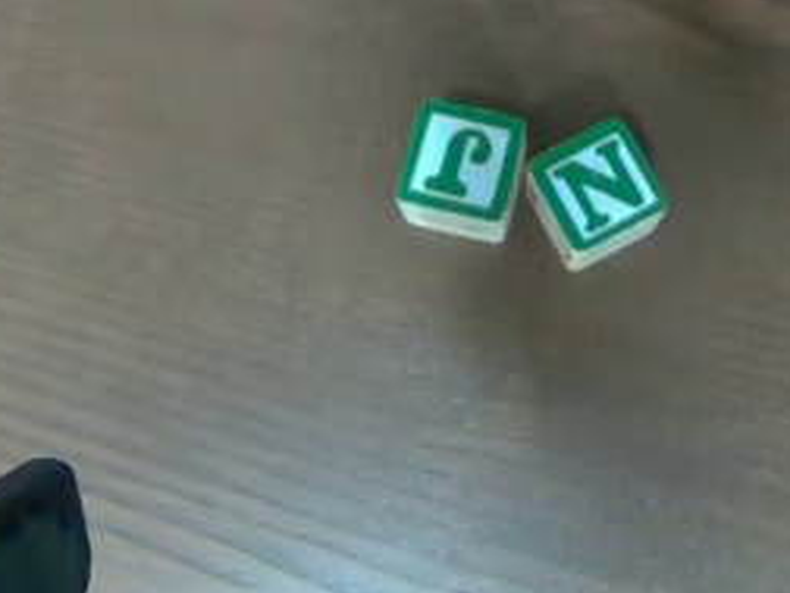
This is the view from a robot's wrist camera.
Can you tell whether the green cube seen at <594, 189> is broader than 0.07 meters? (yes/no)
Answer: no
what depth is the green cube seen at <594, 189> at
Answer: Estimated at 11 inches.
